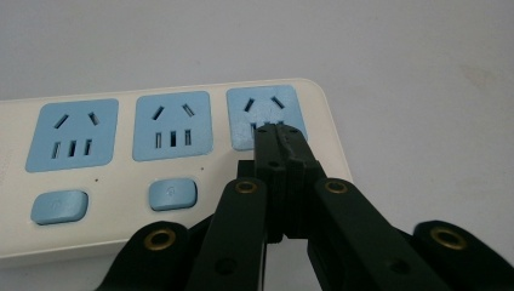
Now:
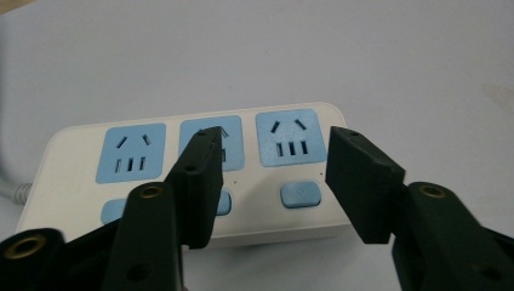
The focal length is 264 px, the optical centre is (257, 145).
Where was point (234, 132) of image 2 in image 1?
[201, 111]
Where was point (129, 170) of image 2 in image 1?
[70, 155]
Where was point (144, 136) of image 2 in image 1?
[91, 114]
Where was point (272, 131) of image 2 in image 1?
[245, 110]
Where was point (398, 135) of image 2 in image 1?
[380, 116]
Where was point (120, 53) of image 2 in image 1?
[65, 18]
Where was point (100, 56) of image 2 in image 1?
[38, 20]
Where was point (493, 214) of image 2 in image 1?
[473, 197]
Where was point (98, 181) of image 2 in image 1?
[29, 169]
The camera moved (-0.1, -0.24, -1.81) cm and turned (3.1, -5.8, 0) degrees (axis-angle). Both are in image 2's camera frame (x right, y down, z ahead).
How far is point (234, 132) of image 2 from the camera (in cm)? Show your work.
In image 1: (201, 111)
Lens distortion: small
With the camera's turn undone = (201, 111) rotated by (-3.1, 5.8, 0) degrees = (229, 126)
Shift in y = 126 - 132 = -6 px, too small to triangulate
Depth by eye ≈ 14.2 cm
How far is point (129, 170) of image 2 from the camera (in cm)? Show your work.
In image 1: (70, 155)
Lens distortion: small
With the camera's turn undone = (70, 155) rotated by (-3.1, 5.8, 0) degrees = (107, 168)
Shift in x = 107 - 129 = -22 px
Pixels from centre = 107 - 257 = -150 px
Depth = (focal length × move right - pixels from centre × move ahead) / shift = (264 × (-0.1) - (-150) × (-1.81)) / (-22) = (-26.4 - 271.5) / (-22) = -297.9 / (-22) = 13.5 cm
